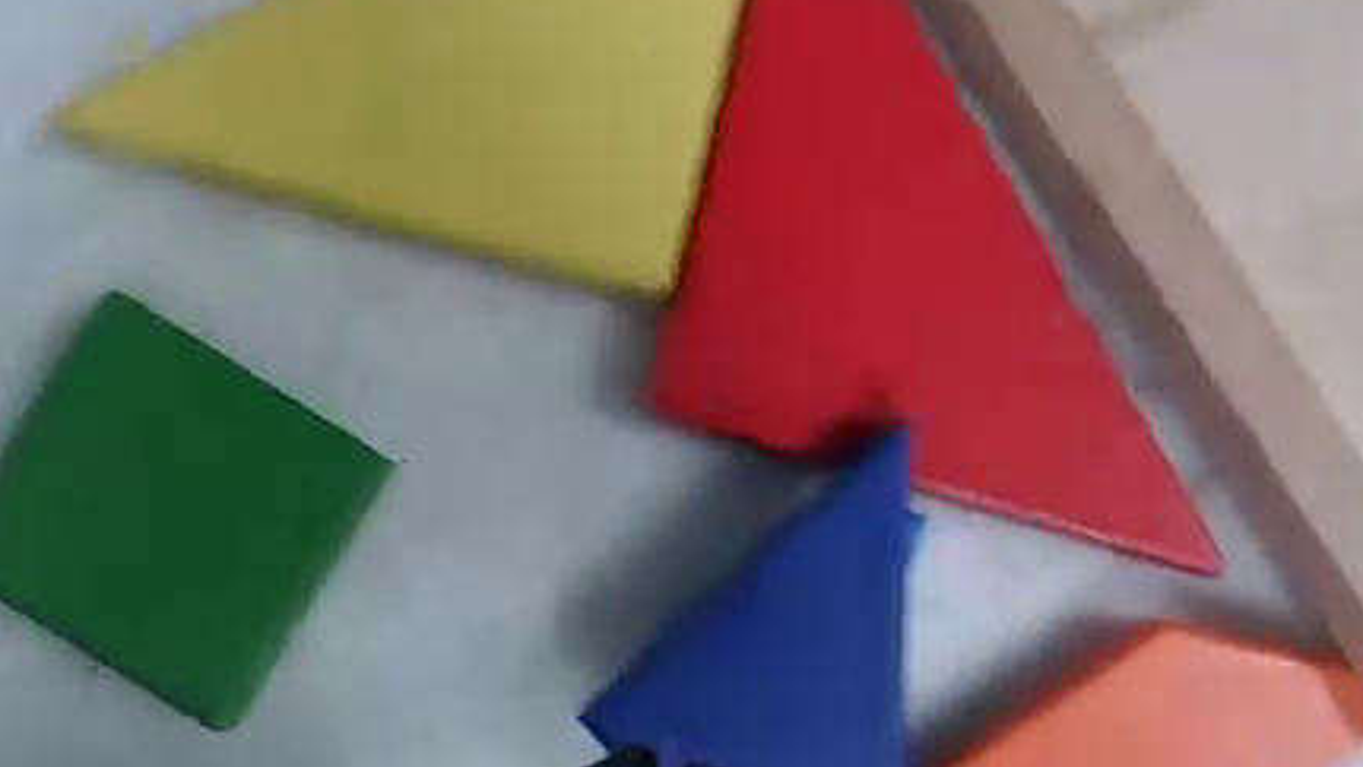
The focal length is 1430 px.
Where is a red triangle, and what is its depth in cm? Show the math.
Location: (882, 315)
Endpoints: (653, 404), (1018, 200)
Apparent size = sqrt((1018 - 653)^2 + (404 - 200)^2) = 418 px
True size: about 4.8 cm
Distance = focal length * true size / apparent size = 1430 * 4.8 / 418 = 16.4 cm
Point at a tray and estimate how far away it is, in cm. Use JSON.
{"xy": [1190, 280], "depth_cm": 16.8}
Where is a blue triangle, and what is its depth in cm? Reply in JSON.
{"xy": [787, 654], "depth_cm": 15.3}
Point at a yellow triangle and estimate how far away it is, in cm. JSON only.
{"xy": [502, 42], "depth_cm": 15.8}
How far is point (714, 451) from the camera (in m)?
0.167
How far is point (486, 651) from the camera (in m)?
0.164
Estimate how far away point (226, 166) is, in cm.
15.5
